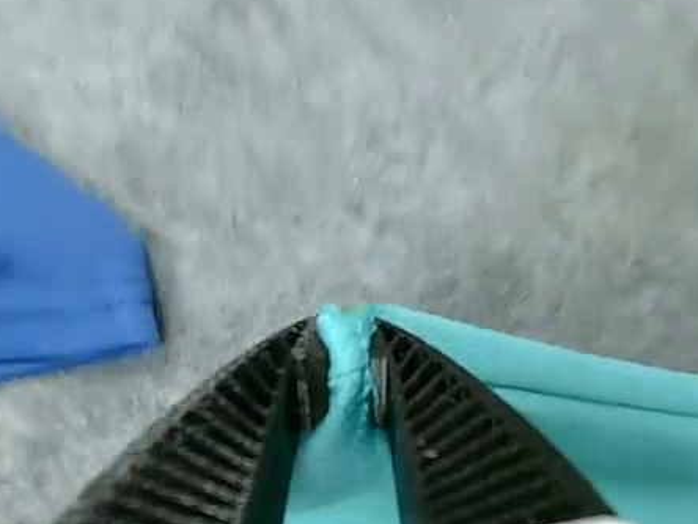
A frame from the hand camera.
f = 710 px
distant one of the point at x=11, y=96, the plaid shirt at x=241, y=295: no plaid shirt in this image
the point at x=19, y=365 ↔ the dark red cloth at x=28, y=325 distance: dark red cloth not found
